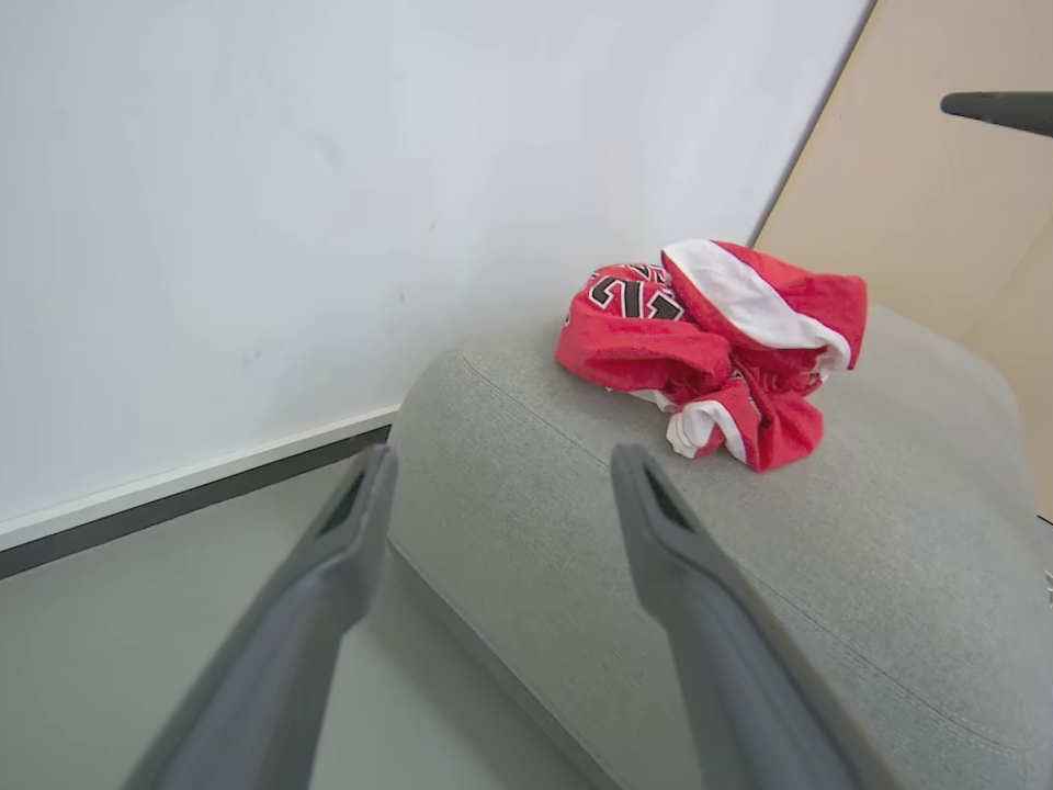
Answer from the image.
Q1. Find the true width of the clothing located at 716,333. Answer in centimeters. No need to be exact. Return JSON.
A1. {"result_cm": 21}

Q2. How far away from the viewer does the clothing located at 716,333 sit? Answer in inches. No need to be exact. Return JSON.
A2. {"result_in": 16}

